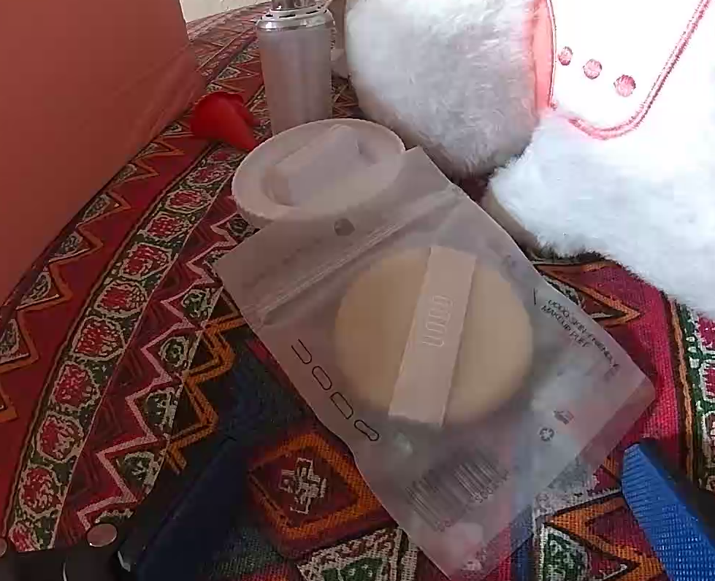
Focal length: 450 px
depth from camera for pixel (122, 322) 5.0 inches.
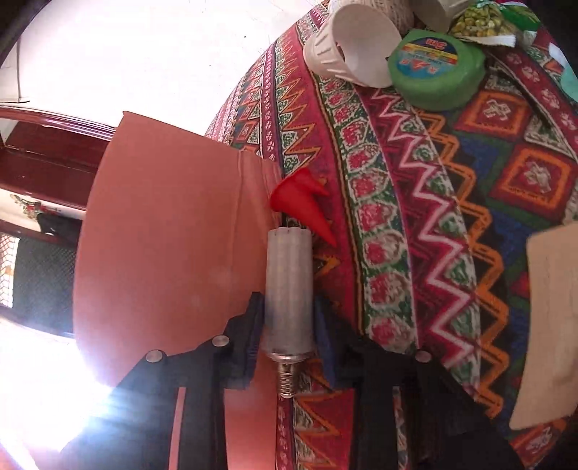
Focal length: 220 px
depth from camera for pixel (293, 135) 6.6 inches.
